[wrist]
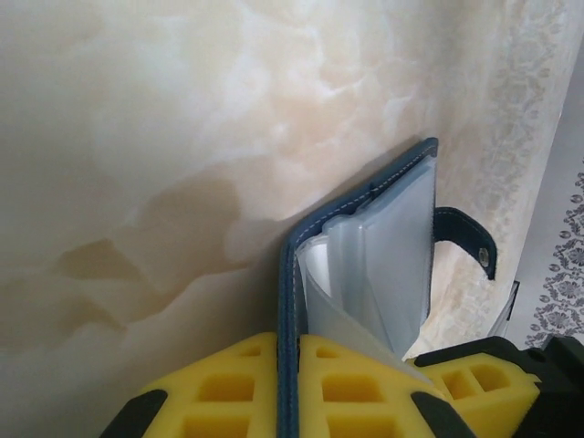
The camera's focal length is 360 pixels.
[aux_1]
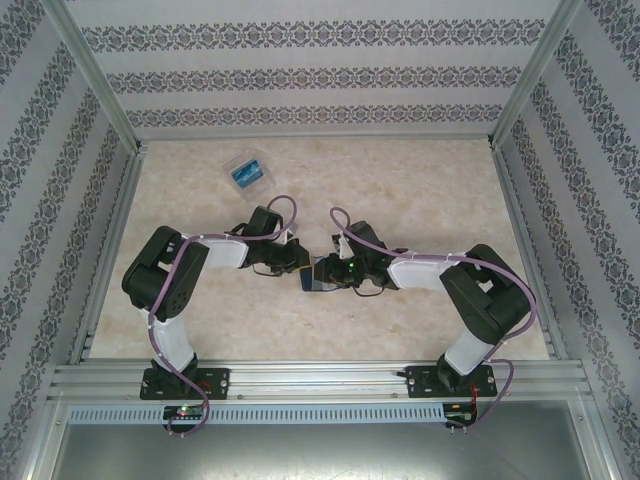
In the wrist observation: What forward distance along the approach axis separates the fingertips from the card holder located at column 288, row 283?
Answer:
0.008 m.
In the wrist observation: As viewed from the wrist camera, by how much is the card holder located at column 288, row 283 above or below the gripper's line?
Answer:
Up: 0.017 m.
